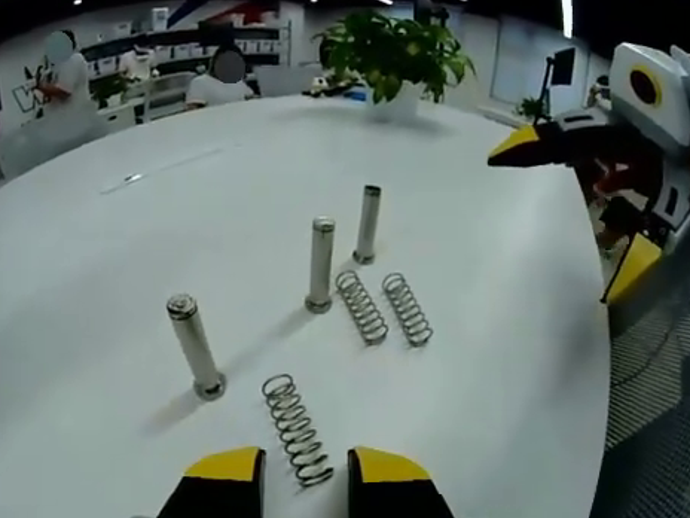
distance from the spot at (283, 331) to the potted plant seen at (394, 63) is roughly twenty-nine inches
Between the spot at (272, 515) and the potted plant seen at (394, 63), the one that lies farther from the camera is the potted plant seen at (394, 63).
From the camera's viewpoint, the closer of the spot at (283, 331) and the spot at (130, 113) is the spot at (283, 331).
Of the two, the spot at (399, 293) and the spot at (567, 206), the one nearest the camera is the spot at (399, 293).
In this photo, of the spot at (354, 291) and the spot at (197, 204), the one closer to the camera is the spot at (354, 291).
